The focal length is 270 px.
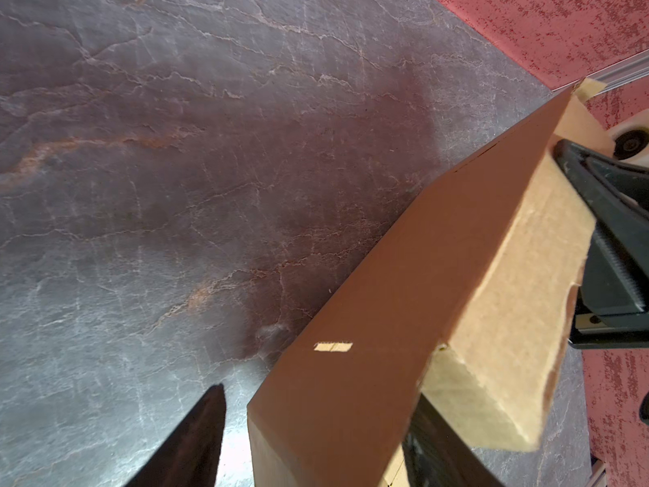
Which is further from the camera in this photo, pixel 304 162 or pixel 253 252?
pixel 304 162

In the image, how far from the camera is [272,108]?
0.224 metres

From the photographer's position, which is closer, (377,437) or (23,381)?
(377,437)

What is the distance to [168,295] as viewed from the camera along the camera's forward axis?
0.173 meters

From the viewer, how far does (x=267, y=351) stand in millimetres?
207

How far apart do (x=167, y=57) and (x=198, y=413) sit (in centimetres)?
20.7

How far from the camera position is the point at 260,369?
20.3 centimetres

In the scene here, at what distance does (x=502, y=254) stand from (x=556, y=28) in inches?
23.00

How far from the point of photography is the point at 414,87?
33.2cm

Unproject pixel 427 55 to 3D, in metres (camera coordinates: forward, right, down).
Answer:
(0.351, 0.129, -0.221)

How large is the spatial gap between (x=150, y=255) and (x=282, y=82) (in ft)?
0.546

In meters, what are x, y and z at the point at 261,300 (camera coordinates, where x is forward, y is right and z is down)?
(0.208, -0.048, 0.041)

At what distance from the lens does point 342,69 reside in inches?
10.63

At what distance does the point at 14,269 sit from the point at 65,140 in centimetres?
7.0

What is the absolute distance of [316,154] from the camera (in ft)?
0.806

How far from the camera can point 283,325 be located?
0.711ft

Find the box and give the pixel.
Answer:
(368, 337)
